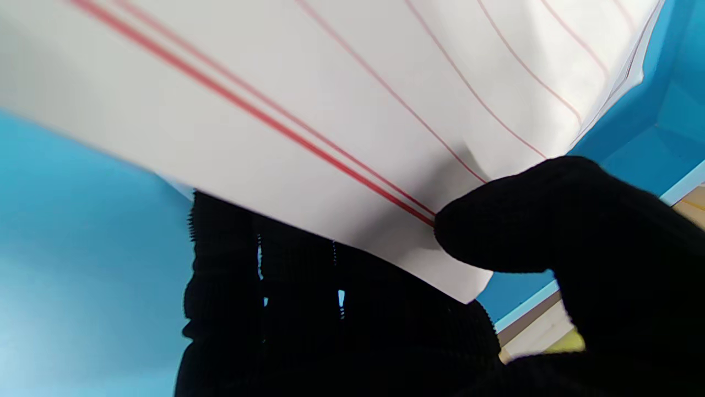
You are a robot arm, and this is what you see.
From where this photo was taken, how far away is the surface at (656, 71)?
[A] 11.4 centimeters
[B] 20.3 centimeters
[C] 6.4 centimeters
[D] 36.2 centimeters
B
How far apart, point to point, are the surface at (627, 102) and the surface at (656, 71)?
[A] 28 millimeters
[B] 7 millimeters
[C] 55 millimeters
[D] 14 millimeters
A
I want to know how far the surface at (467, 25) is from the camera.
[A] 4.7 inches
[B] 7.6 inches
A
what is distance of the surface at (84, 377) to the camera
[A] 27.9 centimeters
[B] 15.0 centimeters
B
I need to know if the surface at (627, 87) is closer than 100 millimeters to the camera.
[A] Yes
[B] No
B
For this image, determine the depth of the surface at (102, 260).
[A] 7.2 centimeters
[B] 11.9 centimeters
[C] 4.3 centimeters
B
